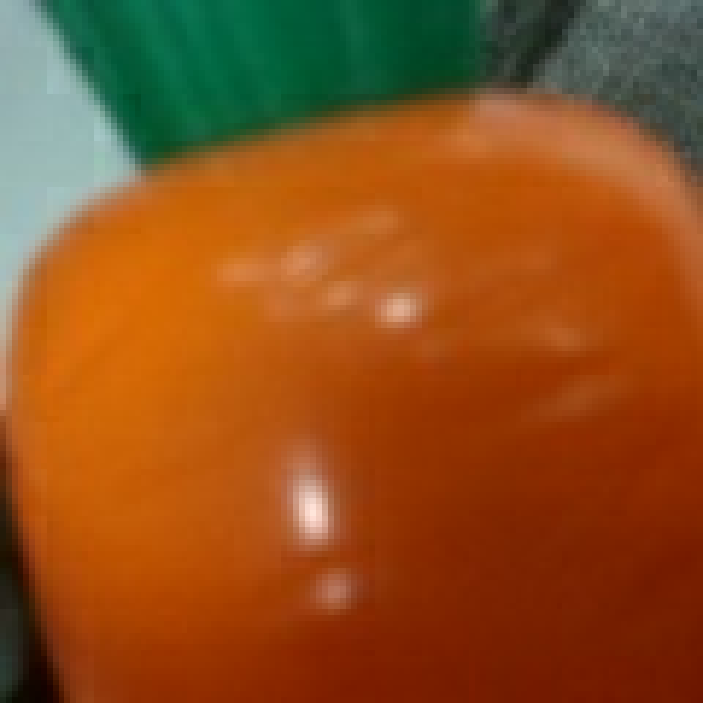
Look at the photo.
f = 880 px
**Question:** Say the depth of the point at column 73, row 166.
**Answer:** 10.5 inches

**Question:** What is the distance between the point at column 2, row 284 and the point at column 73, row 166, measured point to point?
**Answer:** 1.8 inches

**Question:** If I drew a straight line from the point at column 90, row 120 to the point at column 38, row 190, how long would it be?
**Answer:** 1.1 inches

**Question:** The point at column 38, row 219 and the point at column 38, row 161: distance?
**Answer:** 0.7 inches

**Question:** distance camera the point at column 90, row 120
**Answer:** 10.3 inches

